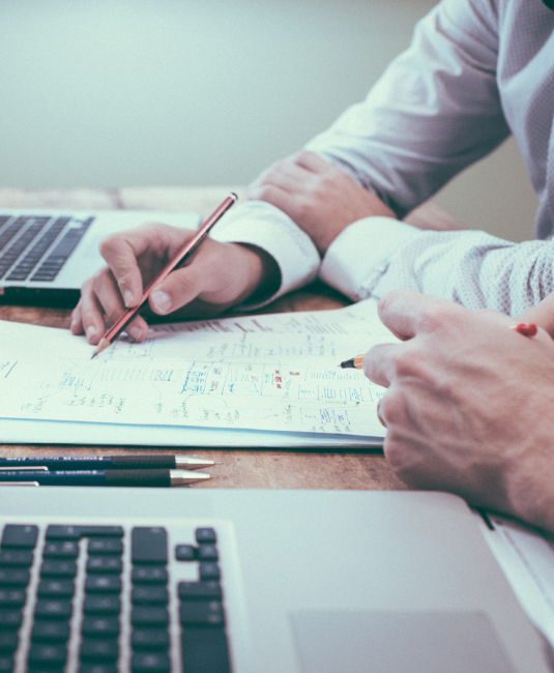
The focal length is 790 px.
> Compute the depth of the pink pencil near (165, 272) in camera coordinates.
around 57.3 cm
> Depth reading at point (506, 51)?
around 70.9 cm
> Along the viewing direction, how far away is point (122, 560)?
around 36.7 cm
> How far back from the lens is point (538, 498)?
around 40.7 cm
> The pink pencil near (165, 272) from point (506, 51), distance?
around 38.3 cm
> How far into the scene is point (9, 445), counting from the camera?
around 45.5 cm
